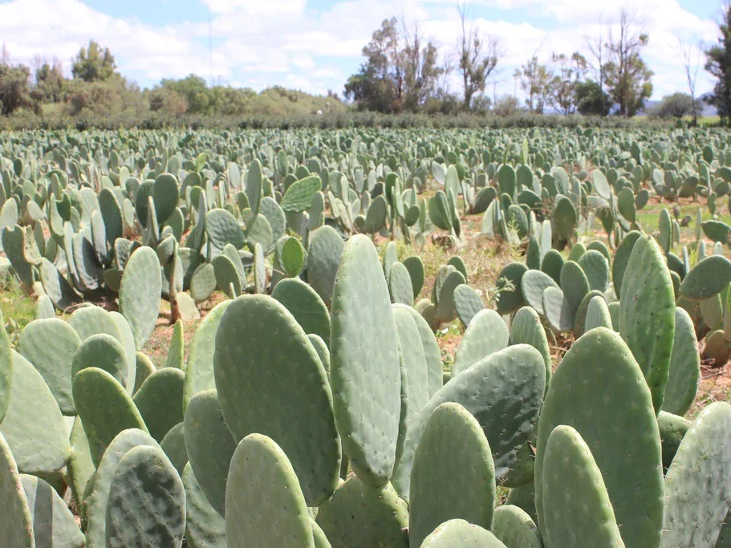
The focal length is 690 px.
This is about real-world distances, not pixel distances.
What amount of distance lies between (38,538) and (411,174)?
29.8 feet

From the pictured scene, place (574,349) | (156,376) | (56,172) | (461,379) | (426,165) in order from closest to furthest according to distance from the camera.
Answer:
(574,349)
(461,379)
(156,376)
(56,172)
(426,165)

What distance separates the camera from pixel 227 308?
1074mm

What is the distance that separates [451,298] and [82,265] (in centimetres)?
255

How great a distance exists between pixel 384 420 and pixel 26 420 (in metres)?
0.84

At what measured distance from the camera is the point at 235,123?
27.4m

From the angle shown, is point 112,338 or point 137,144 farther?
point 137,144

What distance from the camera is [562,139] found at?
17.2 m

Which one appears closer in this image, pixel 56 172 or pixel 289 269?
pixel 289 269

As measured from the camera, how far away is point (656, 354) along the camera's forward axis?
1205 millimetres

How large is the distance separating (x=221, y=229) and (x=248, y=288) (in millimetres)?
434

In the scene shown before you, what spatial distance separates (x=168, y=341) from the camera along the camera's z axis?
14.1 ft

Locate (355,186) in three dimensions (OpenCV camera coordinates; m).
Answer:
(-0.12, -1.04, 8.18)

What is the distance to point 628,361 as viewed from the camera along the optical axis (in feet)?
2.97

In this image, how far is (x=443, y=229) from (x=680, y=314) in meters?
5.21

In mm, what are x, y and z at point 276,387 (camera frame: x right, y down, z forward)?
(-138, 176, 1069)

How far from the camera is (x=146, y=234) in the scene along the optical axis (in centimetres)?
491

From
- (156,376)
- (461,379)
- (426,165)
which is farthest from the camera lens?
(426,165)

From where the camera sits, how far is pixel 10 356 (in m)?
1.32

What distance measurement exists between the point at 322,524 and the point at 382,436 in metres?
0.23

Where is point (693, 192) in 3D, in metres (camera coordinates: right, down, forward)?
(4.56, -1.14, 9.48)

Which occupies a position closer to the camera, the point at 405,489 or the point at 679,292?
the point at 405,489

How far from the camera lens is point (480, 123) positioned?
28695 mm
